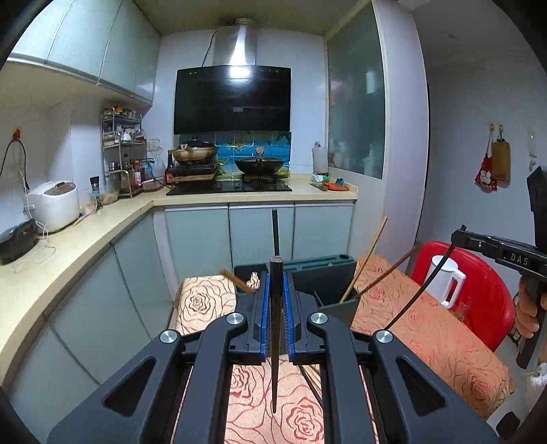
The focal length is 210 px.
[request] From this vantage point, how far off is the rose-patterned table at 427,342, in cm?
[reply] 31.4 centimetres
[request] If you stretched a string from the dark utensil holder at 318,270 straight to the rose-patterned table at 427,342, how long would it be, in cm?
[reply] 32.0 centimetres
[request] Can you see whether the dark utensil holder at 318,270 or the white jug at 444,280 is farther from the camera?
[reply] The white jug
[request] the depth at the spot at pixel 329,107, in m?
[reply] 1.454 metres
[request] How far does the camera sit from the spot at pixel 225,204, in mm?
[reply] 1104 millimetres
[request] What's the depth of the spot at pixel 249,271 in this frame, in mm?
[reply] 342 millimetres
